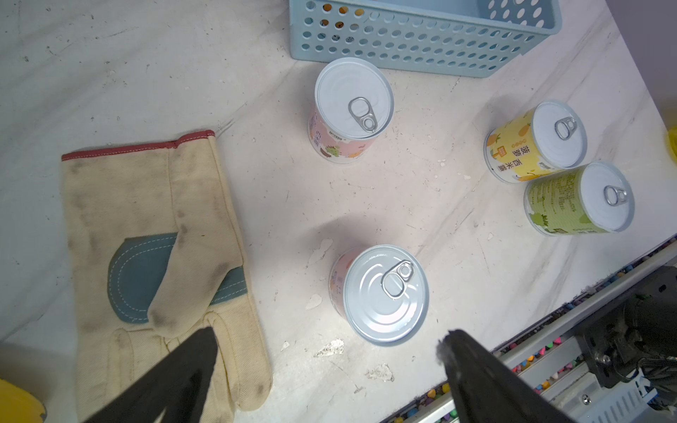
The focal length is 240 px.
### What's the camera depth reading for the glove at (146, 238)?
211 mm

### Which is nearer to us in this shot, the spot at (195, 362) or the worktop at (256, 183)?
The spot at (195, 362)

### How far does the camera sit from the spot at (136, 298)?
202 mm

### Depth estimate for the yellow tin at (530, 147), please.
255 mm

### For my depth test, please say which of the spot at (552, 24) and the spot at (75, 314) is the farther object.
The spot at (552, 24)

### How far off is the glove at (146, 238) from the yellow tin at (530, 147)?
390 mm

